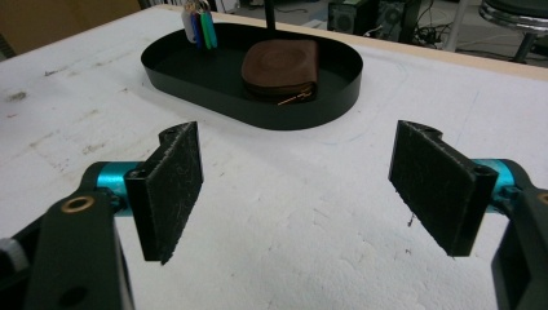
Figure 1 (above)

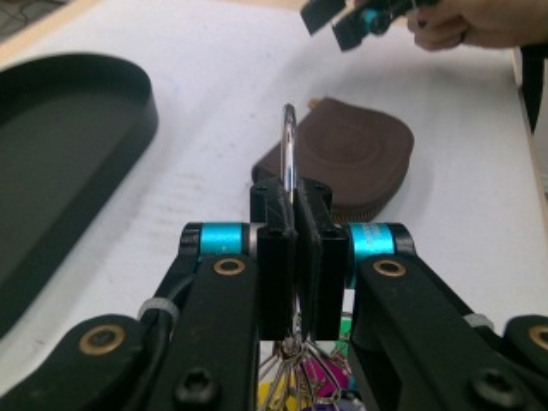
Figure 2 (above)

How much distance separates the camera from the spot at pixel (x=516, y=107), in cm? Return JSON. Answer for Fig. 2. {"result_cm": 34.5}
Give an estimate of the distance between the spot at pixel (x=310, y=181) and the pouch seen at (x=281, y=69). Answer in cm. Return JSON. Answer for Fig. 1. {"result_cm": 13.7}
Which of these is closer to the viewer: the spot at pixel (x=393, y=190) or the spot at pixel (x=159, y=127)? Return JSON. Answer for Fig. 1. {"result": "spot at pixel (x=393, y=190)"}
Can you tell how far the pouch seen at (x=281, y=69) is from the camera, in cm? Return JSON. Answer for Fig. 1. {"result_cm": 29.7}
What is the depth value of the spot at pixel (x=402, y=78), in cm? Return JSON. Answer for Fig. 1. {"result_cm": 31.5}
